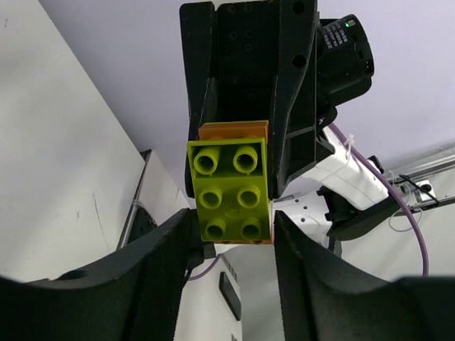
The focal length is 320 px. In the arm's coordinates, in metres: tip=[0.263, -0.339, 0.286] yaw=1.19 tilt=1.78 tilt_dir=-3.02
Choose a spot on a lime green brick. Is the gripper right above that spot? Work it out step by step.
Lime green brick: at (227, 166)
Where the gripper would land: (230, 214)
Error right in the picture ≈ -0.024 m
Error up in the picture ≈ -0.007 m, ignoring height (the point only appears above the landing spot because of the viewpoint)
Picture right, in the arm's axes = (cos(yaw), sin(yaw)) = (cos(1.19), sin(1.19)) = (0.372, 0.928)
Picture up, in the arm's axes = (-sin(yaw), cos(yaw)) = (-0.928, 0.372)
Move = error right × picture right + error up × picture up = -0.024 × (0.372, 0.928) + (-0.007) × (-0.928, 0.372) = (-0.002, -0.025) m
New position = tip + move = (0.263, -0.339) + (-0.002, -0.025) = (0.261, -0.364) m
Distance to move = √((-0.002)² + (-0.025)²) = 0.025 m
Lined up (within 0.02 m)? 0.025 ≥ 0.02, so no
